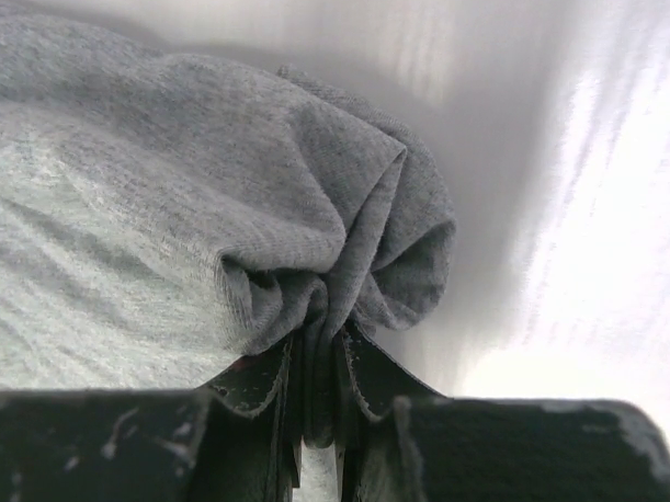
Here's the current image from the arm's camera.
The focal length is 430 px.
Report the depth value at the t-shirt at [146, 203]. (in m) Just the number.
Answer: 0.108
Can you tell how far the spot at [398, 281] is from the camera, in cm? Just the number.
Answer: 12.9
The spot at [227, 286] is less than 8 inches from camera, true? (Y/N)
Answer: Y
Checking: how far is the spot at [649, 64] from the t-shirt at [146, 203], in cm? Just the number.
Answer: 11.9
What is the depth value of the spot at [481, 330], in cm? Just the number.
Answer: 13.7
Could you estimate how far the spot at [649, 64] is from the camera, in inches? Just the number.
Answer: 3.6
